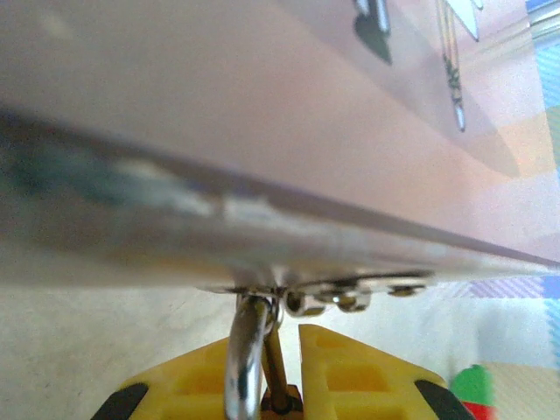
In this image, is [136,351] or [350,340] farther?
[136,351]

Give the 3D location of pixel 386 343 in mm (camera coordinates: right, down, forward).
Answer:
(77, 91, 236)

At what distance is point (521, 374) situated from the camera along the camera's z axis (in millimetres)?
463

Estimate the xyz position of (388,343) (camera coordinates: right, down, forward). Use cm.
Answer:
(7.9, 9.2, 23.8)

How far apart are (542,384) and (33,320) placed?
0.585m

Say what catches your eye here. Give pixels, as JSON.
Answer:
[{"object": "padlock", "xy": [246, 351]}]

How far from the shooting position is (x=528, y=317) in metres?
0.467

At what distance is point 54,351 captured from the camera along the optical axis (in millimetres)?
87

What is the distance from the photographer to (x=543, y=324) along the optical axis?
1.493 feet

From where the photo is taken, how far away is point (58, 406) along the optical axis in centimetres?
8.6

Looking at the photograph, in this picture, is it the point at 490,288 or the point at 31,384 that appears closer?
the point at 31,384

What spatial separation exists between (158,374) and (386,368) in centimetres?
4.3

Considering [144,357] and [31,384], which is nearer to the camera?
[31,384]

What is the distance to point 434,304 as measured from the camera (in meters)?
0.330

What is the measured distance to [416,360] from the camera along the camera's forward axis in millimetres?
276

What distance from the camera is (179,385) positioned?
6.1 centimetres

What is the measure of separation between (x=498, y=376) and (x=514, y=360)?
0.033 meters

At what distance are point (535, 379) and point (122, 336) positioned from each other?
55.9cm
